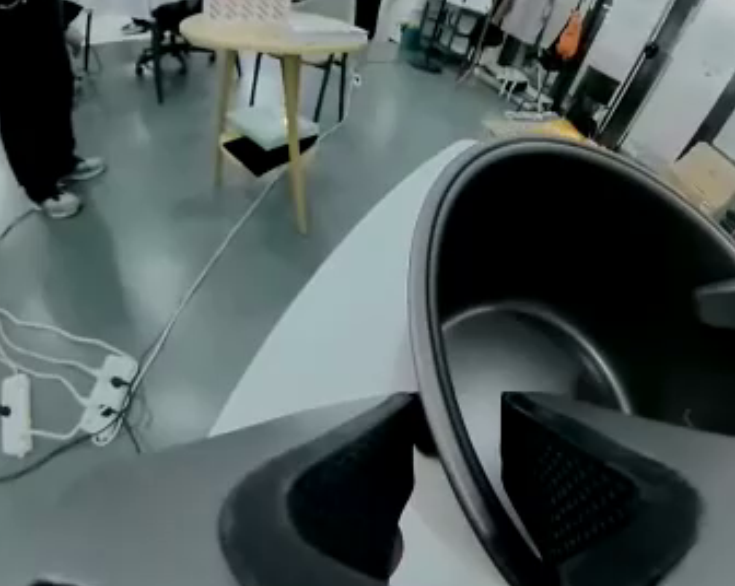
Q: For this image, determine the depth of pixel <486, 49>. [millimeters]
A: Around 2948 millimeters.
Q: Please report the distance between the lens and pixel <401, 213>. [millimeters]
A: Around 357 millimeters.
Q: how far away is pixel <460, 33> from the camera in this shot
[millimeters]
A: Around 2991 millimeters.
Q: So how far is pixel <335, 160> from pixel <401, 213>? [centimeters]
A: Around 145.9 centimeters.
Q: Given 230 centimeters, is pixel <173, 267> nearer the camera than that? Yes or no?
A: Yes.
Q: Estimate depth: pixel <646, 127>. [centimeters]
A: Around 205.7 centimeters.
